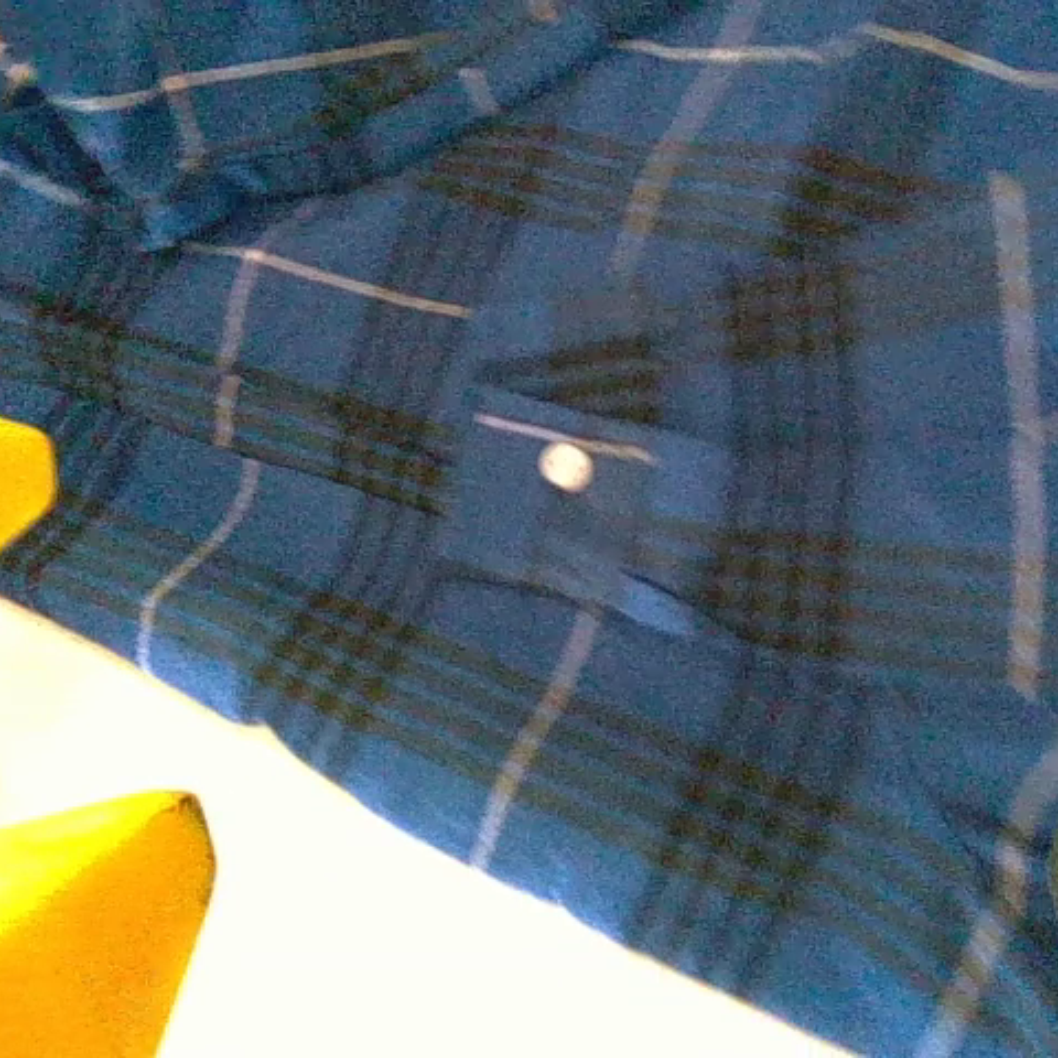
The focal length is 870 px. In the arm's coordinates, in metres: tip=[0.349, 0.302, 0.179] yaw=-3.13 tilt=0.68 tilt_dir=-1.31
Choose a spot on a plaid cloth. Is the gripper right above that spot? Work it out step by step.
Plaid cloth: at (920, 309)
Going straight down, the gripper lands at: (737, 752)
Gap right in the picture ≈ 0.053 m
Gap up in the picture ≈ 0.119 m
Picture right, in the arm's axes = (cos(yaw), sin(yaw)) = (cos(-3.13), sin(-3.13)) = (-1.000, -0.012)
Picture up, in the arm's axes = (-sin(yaw), cos(yaw)) = (0.012, -1.000)
Move = gap right × picture right + gap up × picture up = 0.053 × (-1.000, -0.012) + 0.119 × (0.012, -1.000) = (-0.052, -0.120) m
Target = tip + move = (0.349, 0.302) + (-0.052, -0.120) = (0.297, 0.182) m
Length of the move = √((-0.052)² + (-0.120)²) = 0.131 m
Lined up (within 0.02 m)? 0.131 ≥ 0.02, so no
